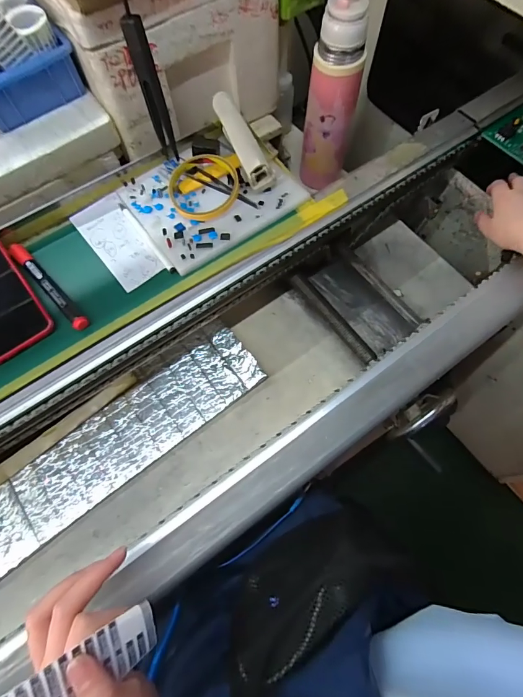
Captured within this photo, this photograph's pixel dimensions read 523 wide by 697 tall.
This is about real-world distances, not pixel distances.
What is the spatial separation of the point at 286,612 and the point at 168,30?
0.633 meters

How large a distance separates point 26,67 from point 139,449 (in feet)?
1.503

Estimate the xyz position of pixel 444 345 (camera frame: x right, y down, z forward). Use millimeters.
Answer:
(188, -3, 382)

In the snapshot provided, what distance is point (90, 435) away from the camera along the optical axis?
0.462 meters

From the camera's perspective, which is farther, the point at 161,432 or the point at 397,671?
the point at 161,432

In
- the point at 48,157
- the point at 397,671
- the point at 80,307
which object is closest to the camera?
the point at 397,671

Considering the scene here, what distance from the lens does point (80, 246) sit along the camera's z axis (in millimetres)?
442

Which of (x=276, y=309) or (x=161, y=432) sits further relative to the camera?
(x=276, y=309)

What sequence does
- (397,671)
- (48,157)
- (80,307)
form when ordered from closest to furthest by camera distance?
(397,671), (80,307), (48,157)

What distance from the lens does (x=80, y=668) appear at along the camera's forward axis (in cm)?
20.7

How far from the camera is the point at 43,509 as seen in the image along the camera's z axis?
1.416ft

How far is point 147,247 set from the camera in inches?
17.22

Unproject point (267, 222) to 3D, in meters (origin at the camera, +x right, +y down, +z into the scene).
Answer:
(0.007, -0.149, 0.441)

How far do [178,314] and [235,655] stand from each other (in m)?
0.352

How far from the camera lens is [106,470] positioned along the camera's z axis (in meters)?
0.445

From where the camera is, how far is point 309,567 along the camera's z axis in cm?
37.6

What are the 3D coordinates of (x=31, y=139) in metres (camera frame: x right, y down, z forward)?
(-0.281, -0.256, 0.456)

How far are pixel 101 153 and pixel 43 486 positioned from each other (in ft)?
1.368

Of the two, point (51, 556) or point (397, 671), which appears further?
point (51, 556)

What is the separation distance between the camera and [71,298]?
41.1 centimetres

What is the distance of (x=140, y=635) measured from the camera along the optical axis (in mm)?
236

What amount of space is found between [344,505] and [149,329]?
334 mm

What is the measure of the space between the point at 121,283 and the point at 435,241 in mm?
553
